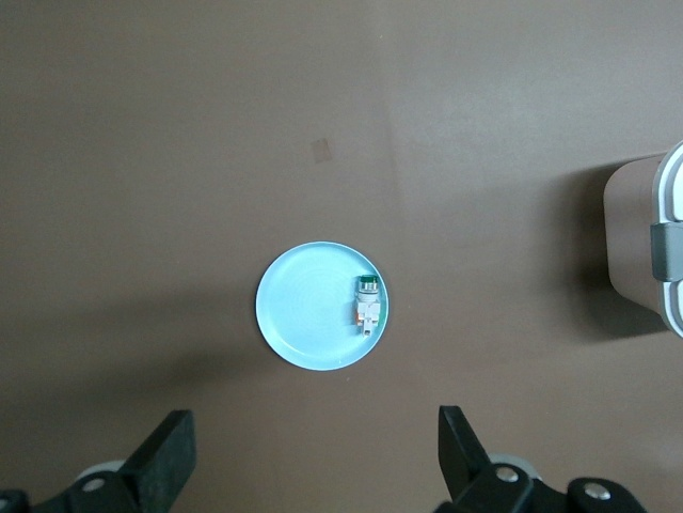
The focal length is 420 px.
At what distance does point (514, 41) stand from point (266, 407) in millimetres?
621

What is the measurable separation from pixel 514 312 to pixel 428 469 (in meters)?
0.275

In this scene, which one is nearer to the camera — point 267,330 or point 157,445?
point 157,445

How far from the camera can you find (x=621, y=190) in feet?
1.738

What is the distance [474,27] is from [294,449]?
0.650 metres

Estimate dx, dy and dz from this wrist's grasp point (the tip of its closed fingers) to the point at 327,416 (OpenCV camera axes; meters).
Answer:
(-0.017, 0.169, 0.452)

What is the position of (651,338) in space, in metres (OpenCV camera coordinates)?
(0.457, 0.115, 0.612)

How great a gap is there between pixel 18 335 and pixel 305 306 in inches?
16.32

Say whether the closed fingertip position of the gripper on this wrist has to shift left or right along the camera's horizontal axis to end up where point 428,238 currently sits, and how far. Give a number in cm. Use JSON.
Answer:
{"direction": "right", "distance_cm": 12.8}

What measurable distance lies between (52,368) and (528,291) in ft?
2.298

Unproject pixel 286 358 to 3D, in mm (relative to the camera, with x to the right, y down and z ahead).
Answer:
(-83, 138, 587)

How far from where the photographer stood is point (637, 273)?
0.508m

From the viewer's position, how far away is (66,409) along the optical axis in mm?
605

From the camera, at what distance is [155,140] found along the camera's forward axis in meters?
0.556

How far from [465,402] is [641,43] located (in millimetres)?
555

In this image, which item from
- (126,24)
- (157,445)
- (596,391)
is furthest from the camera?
(596,391)

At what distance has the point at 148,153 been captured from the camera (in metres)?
0.558

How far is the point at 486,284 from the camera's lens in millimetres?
595

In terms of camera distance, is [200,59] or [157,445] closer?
[157,445]

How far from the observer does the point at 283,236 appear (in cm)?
57.8

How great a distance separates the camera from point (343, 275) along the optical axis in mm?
585

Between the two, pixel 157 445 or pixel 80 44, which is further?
pixel 80 44

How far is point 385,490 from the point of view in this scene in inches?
25.04

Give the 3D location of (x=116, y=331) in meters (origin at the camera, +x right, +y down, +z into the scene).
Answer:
(-0.329, 0.101, 0.591)

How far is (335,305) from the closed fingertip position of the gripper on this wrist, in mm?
427

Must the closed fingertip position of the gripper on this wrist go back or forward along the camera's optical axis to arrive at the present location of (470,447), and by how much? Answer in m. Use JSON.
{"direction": "back", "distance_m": 0.045}

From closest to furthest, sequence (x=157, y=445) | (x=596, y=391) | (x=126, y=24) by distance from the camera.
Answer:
(x=157, y=445)
(x=126, y=24)
(x=596, y=391)
